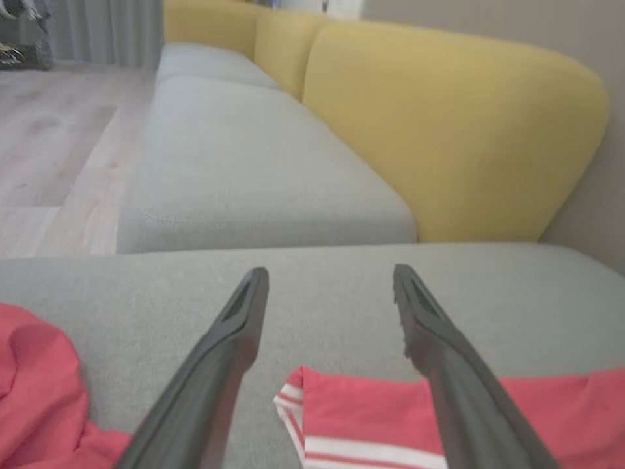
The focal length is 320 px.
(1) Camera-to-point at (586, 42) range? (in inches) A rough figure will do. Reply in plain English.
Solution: It's roughly 26 inches from the lens.
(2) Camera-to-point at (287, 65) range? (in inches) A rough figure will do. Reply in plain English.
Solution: It's roughly 64 inches from the lens.
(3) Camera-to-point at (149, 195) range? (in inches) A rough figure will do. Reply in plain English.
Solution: It's roughly 21 inches from the lens.
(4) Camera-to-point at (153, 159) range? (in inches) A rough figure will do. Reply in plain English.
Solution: It's roughly 25 inches from the lens.
